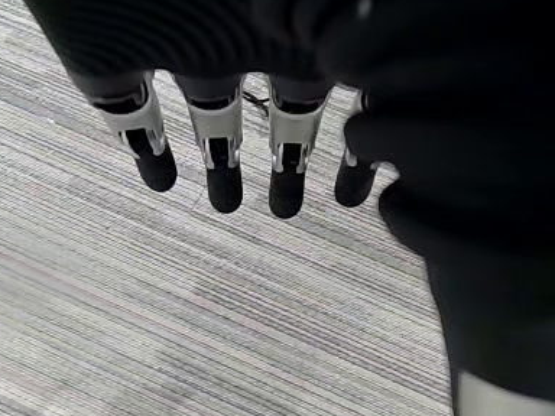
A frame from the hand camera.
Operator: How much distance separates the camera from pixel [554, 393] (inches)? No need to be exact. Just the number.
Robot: 3
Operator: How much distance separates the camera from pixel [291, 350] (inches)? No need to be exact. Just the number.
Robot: 21
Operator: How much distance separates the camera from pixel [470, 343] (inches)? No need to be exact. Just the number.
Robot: 3
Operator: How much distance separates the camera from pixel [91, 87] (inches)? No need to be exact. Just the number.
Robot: 5
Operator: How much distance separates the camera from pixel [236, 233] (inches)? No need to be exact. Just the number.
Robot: 24
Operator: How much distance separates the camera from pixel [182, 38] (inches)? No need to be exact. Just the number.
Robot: 3
